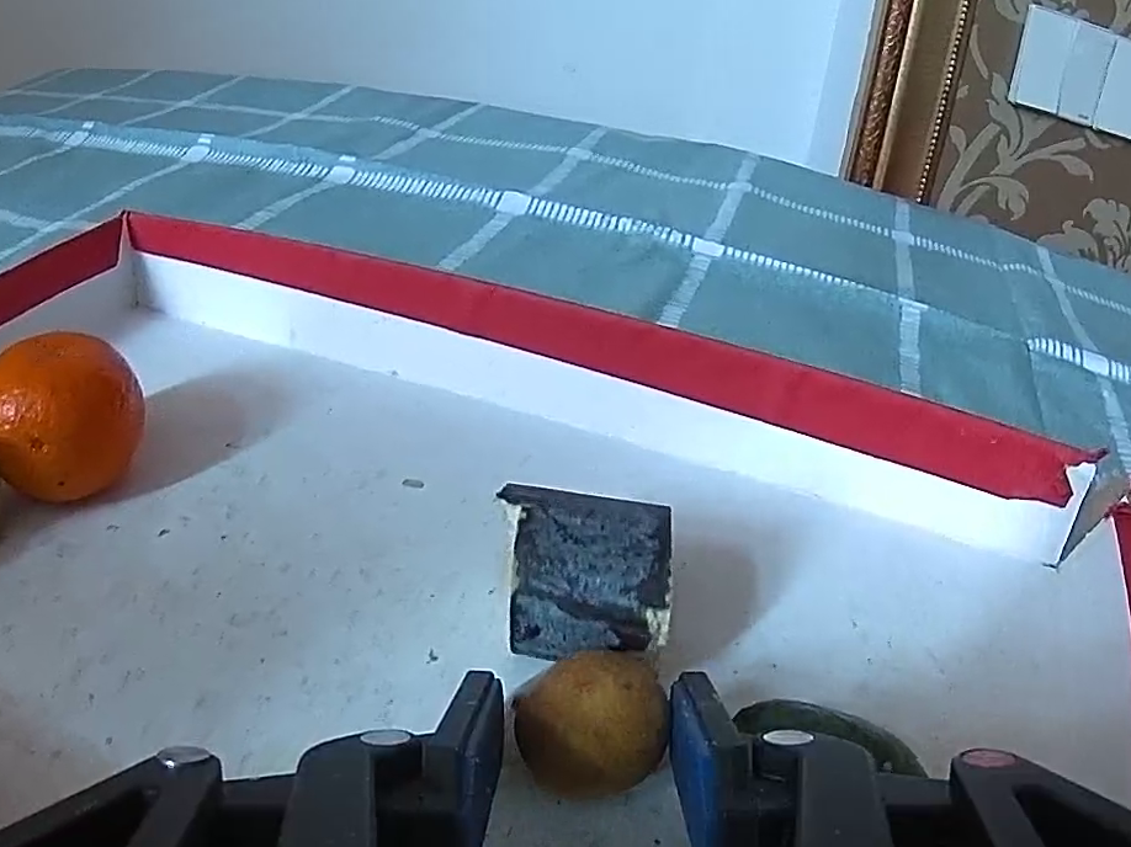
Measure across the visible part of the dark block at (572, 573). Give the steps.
True size ≈ 2.9 cm
Endpoints: (509, 573), (672, 573)
Size in pixels = 672 − 509 = 163 px
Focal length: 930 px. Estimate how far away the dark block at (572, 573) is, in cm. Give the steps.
Distance = focal length × true size / size in pixels = 930 × 2.9 / 163 = 16.5 cm
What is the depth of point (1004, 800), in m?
0.077
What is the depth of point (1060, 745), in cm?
17.8
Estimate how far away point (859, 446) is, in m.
0.235
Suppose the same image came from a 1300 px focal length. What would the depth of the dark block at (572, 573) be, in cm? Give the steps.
Distance = focal length × true size / size in pixels = 1300 × 2.9 / 163 = 23.1 cm
